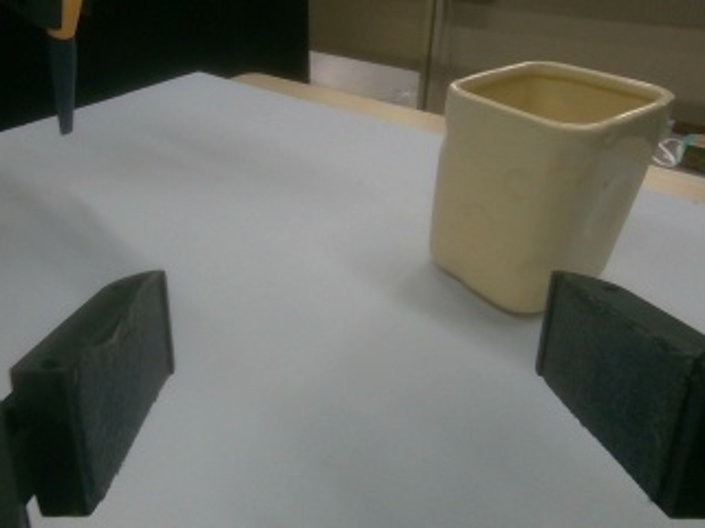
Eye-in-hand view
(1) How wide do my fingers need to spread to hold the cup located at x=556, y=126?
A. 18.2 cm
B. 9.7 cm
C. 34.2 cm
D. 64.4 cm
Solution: B.
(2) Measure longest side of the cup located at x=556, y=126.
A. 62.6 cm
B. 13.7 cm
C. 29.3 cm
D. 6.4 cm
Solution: B.
